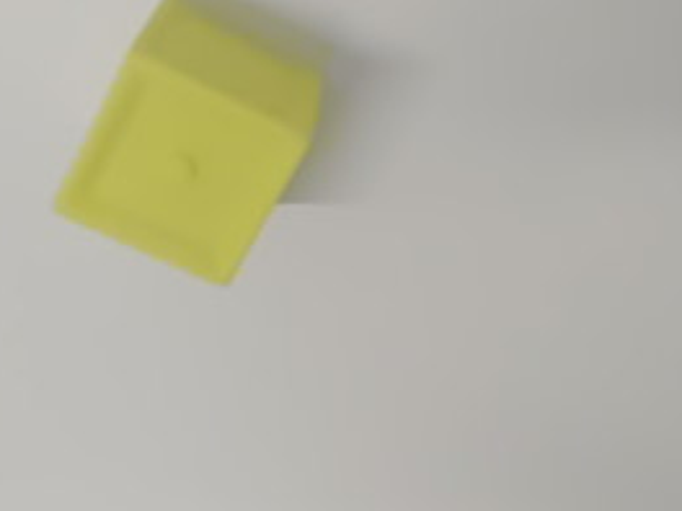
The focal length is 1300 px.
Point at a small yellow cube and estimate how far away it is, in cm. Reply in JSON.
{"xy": [202, 138], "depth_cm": 35.6}
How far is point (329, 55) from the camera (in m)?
0.408
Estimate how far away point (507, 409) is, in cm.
45.3
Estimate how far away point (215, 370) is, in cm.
44.3
